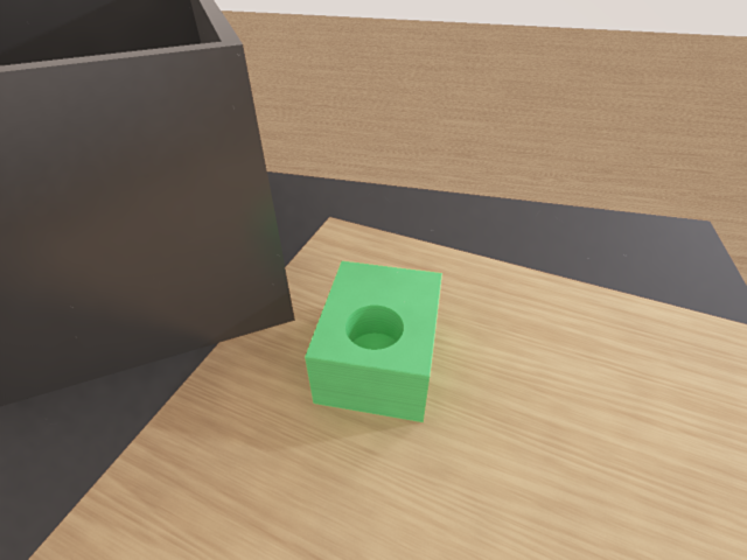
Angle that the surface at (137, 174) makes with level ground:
90 deg
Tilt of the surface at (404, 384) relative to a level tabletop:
90 deg
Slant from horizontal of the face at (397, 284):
0 deg
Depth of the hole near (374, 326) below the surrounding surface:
28 millimetres
